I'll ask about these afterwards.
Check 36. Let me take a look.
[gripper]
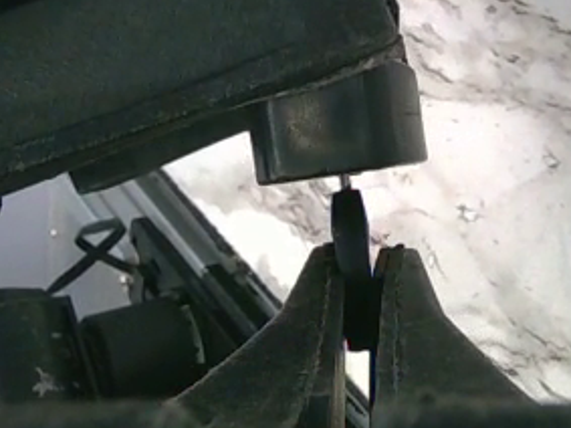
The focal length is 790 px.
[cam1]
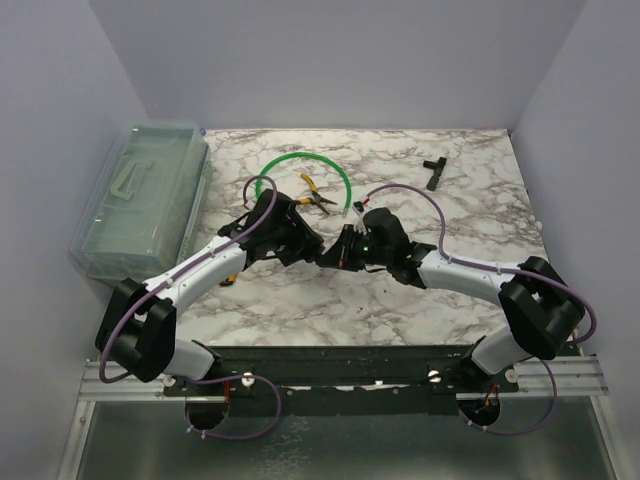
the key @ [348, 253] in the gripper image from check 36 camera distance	5.2 inches.
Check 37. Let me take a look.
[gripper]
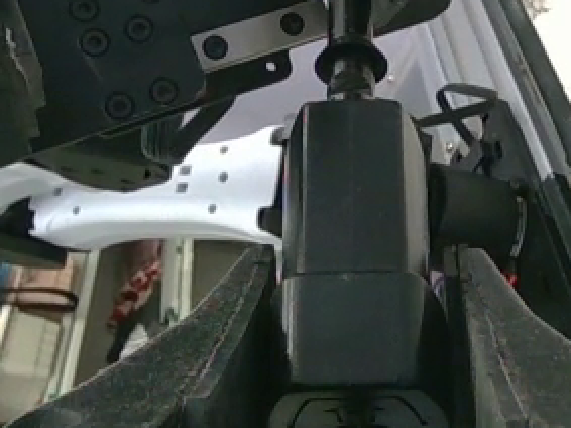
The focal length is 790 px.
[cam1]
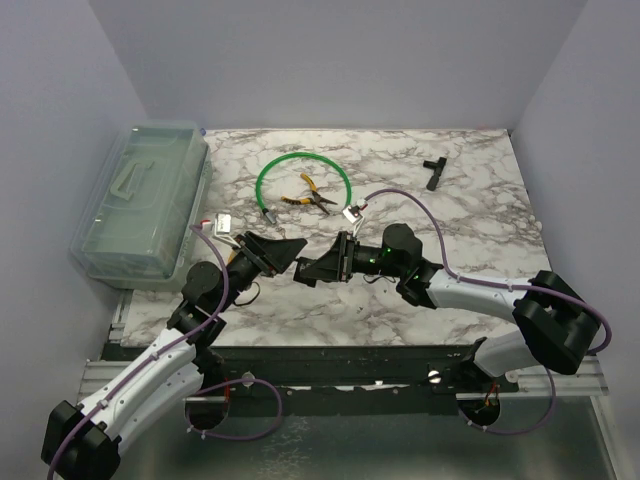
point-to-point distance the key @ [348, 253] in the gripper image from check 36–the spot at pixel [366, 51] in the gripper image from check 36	1.5 inches.
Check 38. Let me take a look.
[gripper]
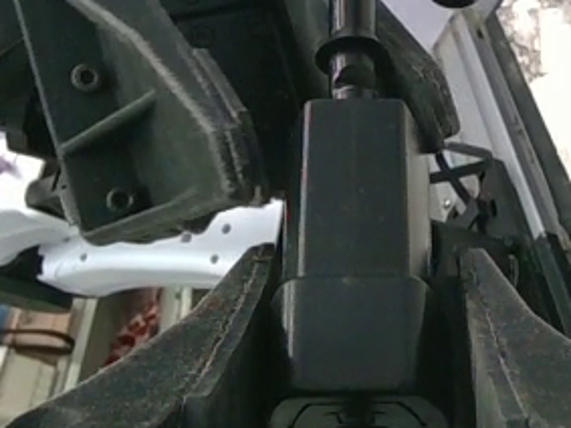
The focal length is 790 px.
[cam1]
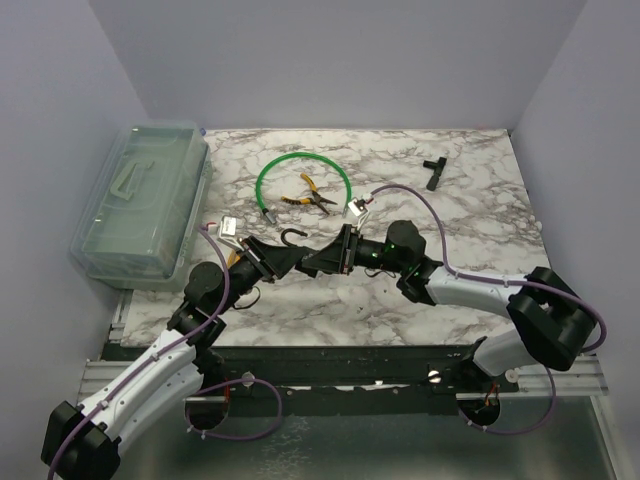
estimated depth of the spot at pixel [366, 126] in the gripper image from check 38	4.8 inches.
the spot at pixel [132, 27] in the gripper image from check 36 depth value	4.3 inches.
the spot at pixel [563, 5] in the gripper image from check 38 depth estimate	20.0 inches.
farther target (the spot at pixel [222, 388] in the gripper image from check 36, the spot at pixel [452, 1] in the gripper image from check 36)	The spot at pixel [452, 1] in the gripper image from check 36.
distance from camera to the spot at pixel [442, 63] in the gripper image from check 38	27.1 inches.
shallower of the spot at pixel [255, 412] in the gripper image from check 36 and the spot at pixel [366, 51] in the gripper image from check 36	The spot at pixel [255, 412] in the gripper image from check 36.
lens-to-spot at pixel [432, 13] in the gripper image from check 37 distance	6.8 inches.
